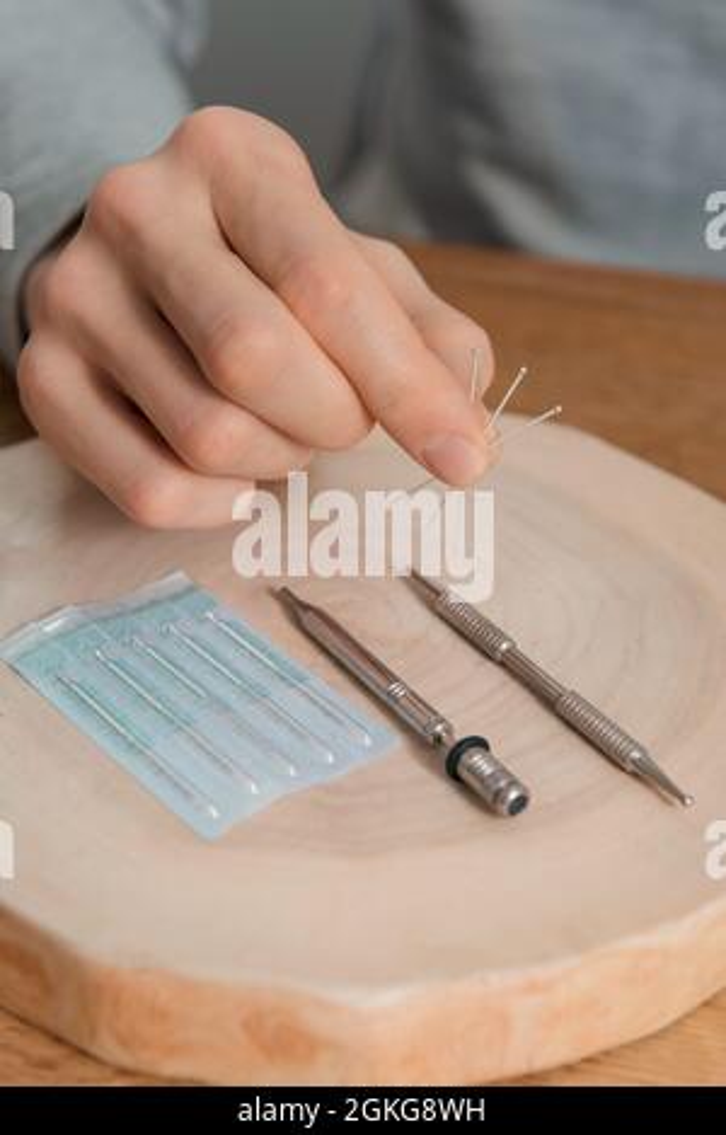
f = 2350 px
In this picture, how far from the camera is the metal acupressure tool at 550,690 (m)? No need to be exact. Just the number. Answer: 0.66
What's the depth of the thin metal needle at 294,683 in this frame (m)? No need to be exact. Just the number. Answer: 0.67
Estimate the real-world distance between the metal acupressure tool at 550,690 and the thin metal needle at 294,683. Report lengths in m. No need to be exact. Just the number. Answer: 0.07
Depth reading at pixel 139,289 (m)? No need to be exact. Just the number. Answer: 0.71
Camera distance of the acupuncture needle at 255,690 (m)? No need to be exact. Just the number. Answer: 0.67
